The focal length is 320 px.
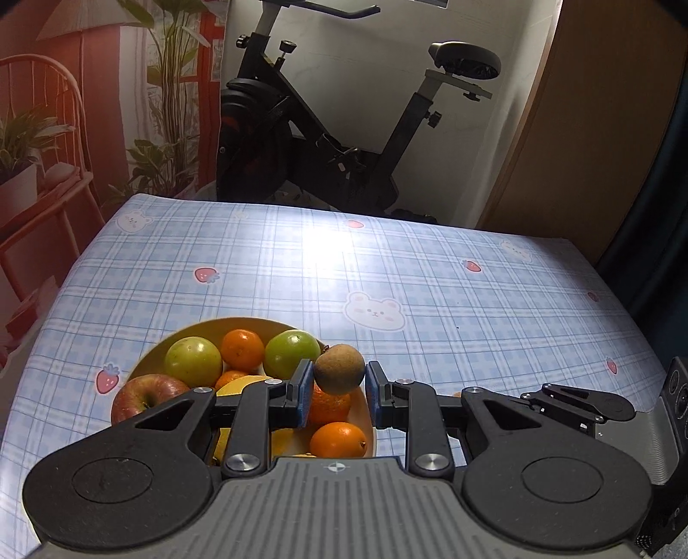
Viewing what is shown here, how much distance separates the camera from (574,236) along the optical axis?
1.887 feet

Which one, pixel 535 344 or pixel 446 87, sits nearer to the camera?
pixel 535 344

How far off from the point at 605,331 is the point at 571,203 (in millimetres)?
307

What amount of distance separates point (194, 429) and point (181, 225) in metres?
0.38

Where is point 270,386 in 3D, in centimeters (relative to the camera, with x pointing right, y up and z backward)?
(-2.2, -3.1, -10.0)

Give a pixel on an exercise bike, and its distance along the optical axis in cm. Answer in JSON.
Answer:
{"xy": [309, 123], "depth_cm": 92.9}

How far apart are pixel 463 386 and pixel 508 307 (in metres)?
0.15

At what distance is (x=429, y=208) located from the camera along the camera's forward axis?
129.3cm

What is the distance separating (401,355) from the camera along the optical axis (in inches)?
11.77

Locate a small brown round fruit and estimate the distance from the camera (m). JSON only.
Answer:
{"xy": [340, 370], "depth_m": 0.144}

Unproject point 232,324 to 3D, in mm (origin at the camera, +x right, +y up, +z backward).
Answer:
(-89, -28, -262)

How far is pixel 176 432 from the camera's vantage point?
0.07 metres

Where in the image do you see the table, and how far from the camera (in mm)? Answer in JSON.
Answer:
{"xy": [387, 258], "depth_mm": 404}

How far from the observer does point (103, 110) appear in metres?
0.50

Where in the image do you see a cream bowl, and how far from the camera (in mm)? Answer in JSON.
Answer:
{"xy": [203, 327], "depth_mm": 252}

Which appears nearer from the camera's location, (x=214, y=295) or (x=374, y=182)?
(x=214, y=295)

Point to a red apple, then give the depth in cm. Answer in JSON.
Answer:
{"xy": [146, 398], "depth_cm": 16.6}

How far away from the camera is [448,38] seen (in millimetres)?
821

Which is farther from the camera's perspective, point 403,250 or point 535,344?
point 403,250

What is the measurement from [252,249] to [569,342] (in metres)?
0.43

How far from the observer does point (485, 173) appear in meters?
0.82

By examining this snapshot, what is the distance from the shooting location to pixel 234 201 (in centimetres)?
120.9
